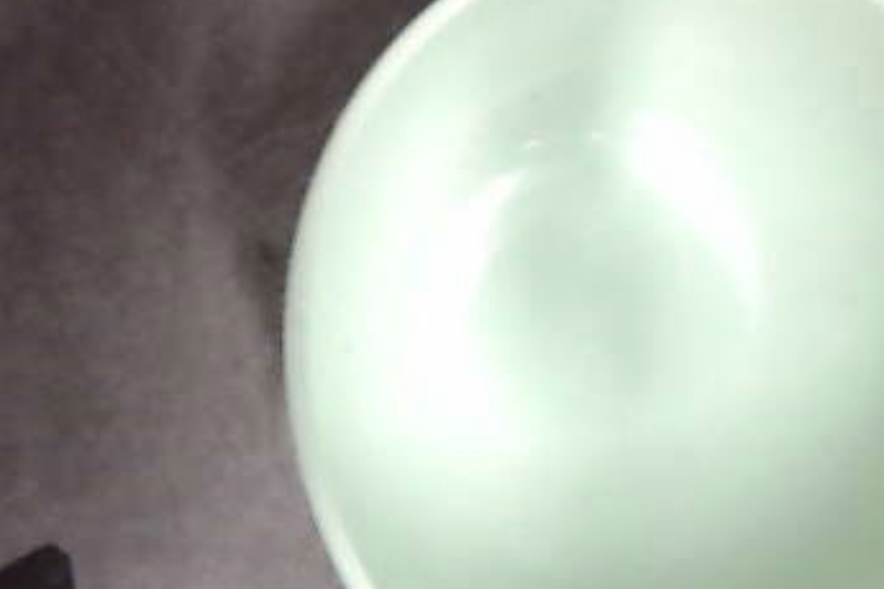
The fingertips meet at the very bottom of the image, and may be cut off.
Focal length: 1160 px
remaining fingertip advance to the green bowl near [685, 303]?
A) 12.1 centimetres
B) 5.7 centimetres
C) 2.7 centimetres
A
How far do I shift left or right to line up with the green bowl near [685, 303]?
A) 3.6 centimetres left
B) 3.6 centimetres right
B
